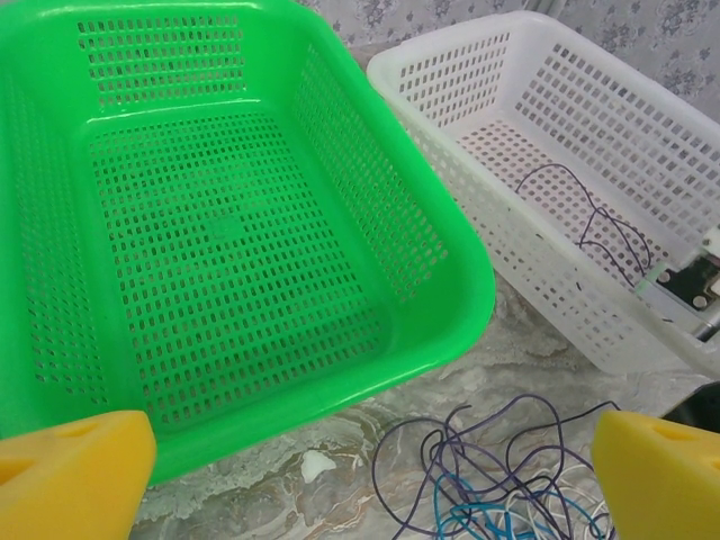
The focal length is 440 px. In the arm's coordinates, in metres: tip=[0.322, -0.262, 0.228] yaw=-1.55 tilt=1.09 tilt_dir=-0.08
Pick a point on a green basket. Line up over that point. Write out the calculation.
Green basket: pixel (473, 298)
Spot straight below the gripper: (303, 536)
Gap right in the picture ≈ 0.081 m
Gap up in the picture ≈ 0.113 m
Picture right, in the arm's axes = (cos(yaw), sin(yaw)) = (cos(-1.55), sin(-1.55)) = (0.021, -1.000)
Picture up, in the arm's axes = (-sin(yaw), cos(yaw)) = (1.000, 0.021)
Move = gap right × picture right + gap up × picture up = 0.081 × (0.021, -1.000) + 0.113 × (1.000, 0.021) = (0.115, -0.079) m
Target = tip + move = (0.322, -0.262) + (0.115, -0.079) = (0.437, -0.341) m
Length of the move = √(0.115² + (-0.079)²) = 0.140 m
Lined up already (within 0.02 m)? 0.140 ≥ 0.02, so no
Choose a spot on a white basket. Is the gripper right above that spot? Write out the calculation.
White basket: pixel (529, 241)
Spot straight below the gripper: (303, 536)
Gap right in the picture ≈ 0.134 m
Gap up in the picture ≈ 0.170 m
Picture right, in the arm's axes = (cos(yaw), sin(yaw)) = (cos(-1.55), sin(-1.55)) = (0.021, -1.000)
Picture up, in the arm's axes = (-sin(yaw), cos(yaw)) = (1.000, 0.021)
Move = gap right × picture right + gap up × picture up = 0.134 × (0.021, -1.000) + 0.170 × (1.000, 0.021) = (0.173, -0.130) m
Target = tip + move = (0.322, -0.262) + (0.173, -0.130) = (0.495, -0.392) m
Length of the move = √(0.173² + (-0.130)²) = 0.216 m
Lined up (within 0.02 m)? 0.216 ≥ 0.02, so no
